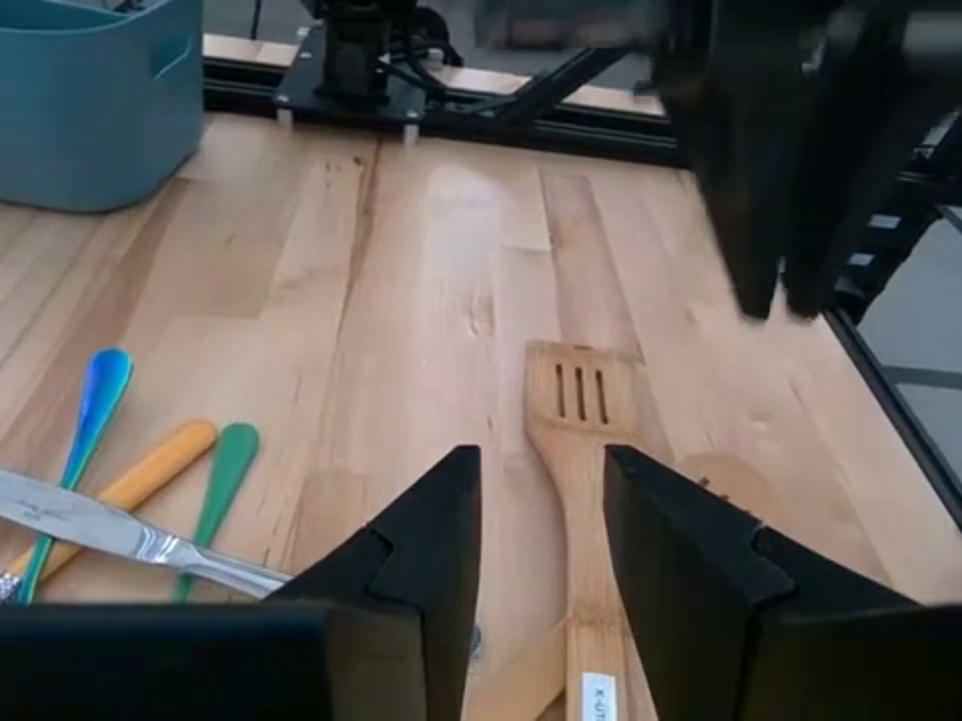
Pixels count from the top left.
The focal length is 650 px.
Measured from the camera, the silver knife is 25.4 cm away.
Centering the tool tip on the slotted wooden spatula at x=582, y=379 calls for a sideways translation of 4.4 cm right.
I need to move sideways to line up with the silver knife, and the move is 18.1 cm left.
According to the wrist camera, the silver knife sits relative to the claw's center line at 8.5 cm down.
Along the gripper's pointing direction, the cutlery at x=109, y=371 lies ahead of the fingertips by 18.5 cm.
Along the gripper's pointing direction, the slotted wooden spatula at x=582, y=379 lies ahead of the fingertips by 25.4 cm.
To line the gripper up with the cutlery at x=109, y=371, it needs to move 18.7 cm left.
